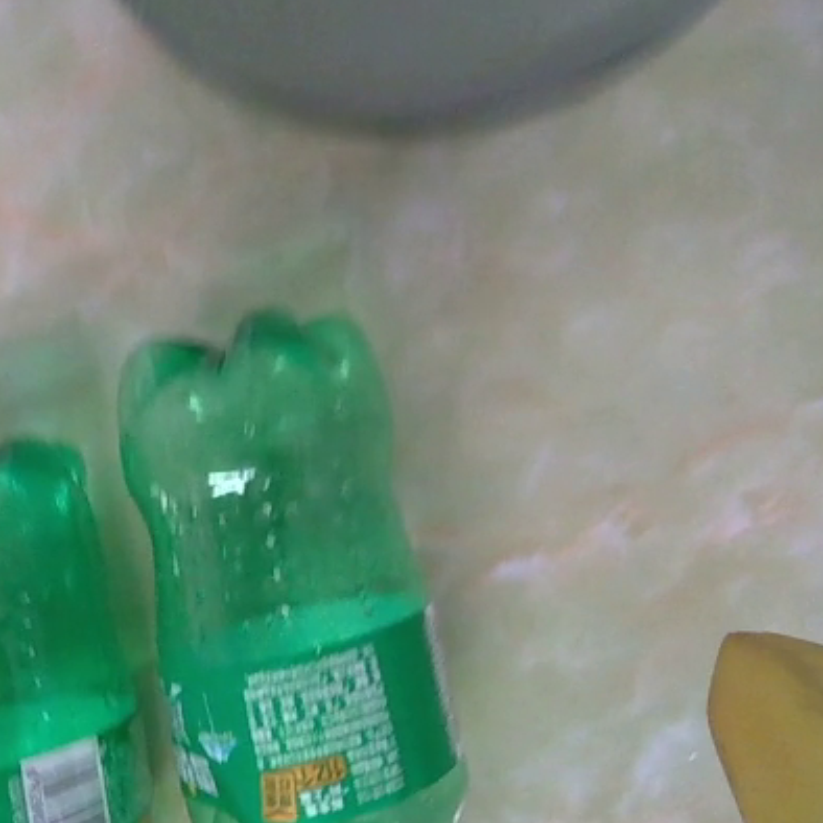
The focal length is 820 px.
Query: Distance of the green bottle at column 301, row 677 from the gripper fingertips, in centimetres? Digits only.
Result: 6.5
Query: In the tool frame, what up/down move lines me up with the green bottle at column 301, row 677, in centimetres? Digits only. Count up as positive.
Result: -4.6
